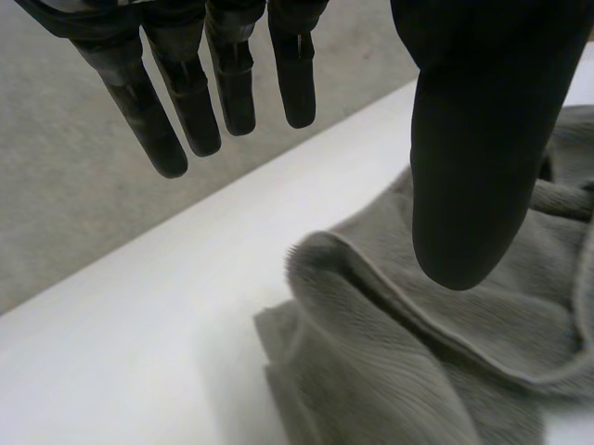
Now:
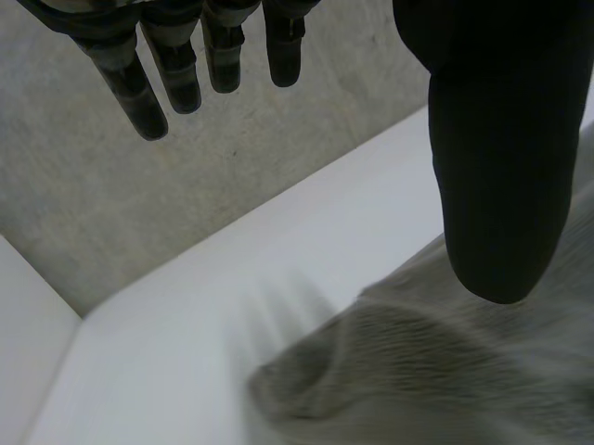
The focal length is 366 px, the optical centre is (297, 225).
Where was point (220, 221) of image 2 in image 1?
[107, 246]
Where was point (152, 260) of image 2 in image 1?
[40, 284]
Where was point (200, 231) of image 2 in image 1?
[87, 256]
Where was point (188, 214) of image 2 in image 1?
[76, 241]
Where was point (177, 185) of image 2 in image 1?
[64, 216]
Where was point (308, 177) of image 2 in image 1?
[190, 207]
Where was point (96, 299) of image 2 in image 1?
out of view
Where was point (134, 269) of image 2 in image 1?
[20, 292]
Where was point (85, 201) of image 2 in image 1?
out of view
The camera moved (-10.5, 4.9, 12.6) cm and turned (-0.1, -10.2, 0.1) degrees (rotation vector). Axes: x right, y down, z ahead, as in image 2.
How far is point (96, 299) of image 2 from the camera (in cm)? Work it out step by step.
Same point in image 1: out of view, so can't triangulate
Depth ≈ 60.2 cm
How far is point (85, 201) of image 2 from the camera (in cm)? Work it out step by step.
Same point in image 1: out of view, so can't triangulate
Depth ≈ 55.9 cm
